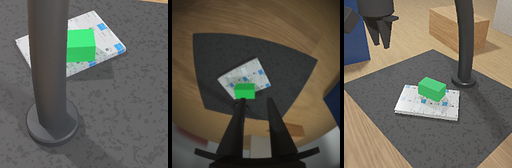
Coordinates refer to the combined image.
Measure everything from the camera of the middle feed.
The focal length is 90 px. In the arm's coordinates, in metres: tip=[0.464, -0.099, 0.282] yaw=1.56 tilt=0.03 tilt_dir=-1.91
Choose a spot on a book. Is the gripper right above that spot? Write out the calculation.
Book: pixel (245, 76)
Spot straight below the gripper: (258, 53)
Offset right in the picture ~ -0.048 m
Offset up in the picture ~ -0.084 m
Picture right, in the arm's axes = (cos(yaw), sin(yaw)) = (cos(1.56), sin(1.56)) = (0.011, 1.000)
Picture up, in the arm's axes = (-sin(yaw), cos(yaw)) = (-1.000, 0.011)
Move = offset right * picture right + offset up * picture up = -0.048 * (0.011, 1.000) + (-0.084) * (-1.000, 0.011) = (0.083, -0.049) m
New position = tip + move = (0.464, -0.099) + (0.083, -0.049) = (0.547, -0.148) m
Distance to move = sqrt(0.083**2 + (-0.049)**2) = 0.096 m
Lined up (within 0.02 m)? 0.096 >= 0.02, so no
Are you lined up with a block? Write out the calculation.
Block: pixel (245, 91)
Spot straight below the gripper: (258, 53)
Offset right in the picture ~ -0.047 m
Offset up in the picture ~ -0.122 m
Picture right, in the arm's axes = (cos(yaw), sin(yaw)) = (cos(1.56), sin(1.56)) = (0.011, 1.000)
Picture up, in the arm's axes = (-sin(yaw), cos(yaw)) = (-1.000, 0.011)
Move = offset right * picture right + offset up * picture up = -0.047 * (0.011, 1.000) + (-0.122) * (-1.000, 0.011) = (0.121, -0.048) m
New position = tip + move = (0.464, -0.099) + (0.121, -0.048) = (0.585, -0.147) m
Distance to move = sqrt(0.121**2 + (-0.048)**2) = 0.130 m
Lined up (within 0.02 m)? 0.130 >= 0.02, so no
